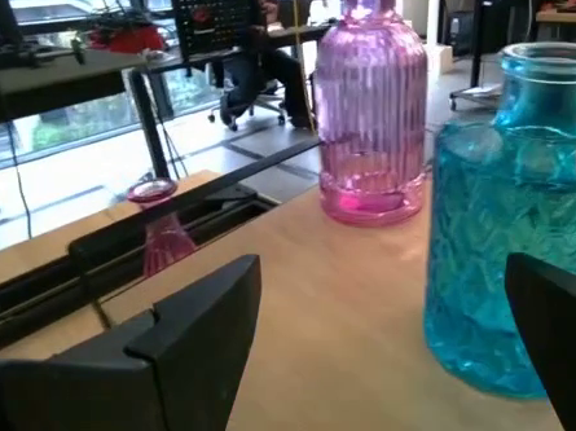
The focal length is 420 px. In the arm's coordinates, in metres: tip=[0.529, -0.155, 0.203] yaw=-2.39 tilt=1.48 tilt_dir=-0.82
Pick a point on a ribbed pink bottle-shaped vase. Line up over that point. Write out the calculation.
Ribbed pink bottle-shaped vase: pixel (372, 62)
Spot straight below the gripper: (393, 424)
Error right in the picture ≈ 0.005 m (measured in the arm's xy plane; from this camera angle, the point appears left of the landing spot)
Error up in the picture ≈ 0.127 m
Picture right, in the arm's axes = (cos(yaw), sin(yaw)) = (cos(-2.39), sin(-2.39)) = (-0.731, -0.683)
Picture up, in the arm's axes = (-sin(yaw), cos(yaw)) = (0.683, -0.731)
Move = error right · picture right + error up · picture up = 0.005 · (-0.731, -0.683) + 0.127 · (0.683, -0.731) = (0.083, -0.096) m
New position = tip + move = (0.529, -0.155) + (0.083, -0.096) = (0.612, -0.251) m
Length of the move = √(0.083² + (-0.096)²) = 0.127 m
Lined up before moving (within 0.02 m)? 0.127 ≥ 0.02, so no
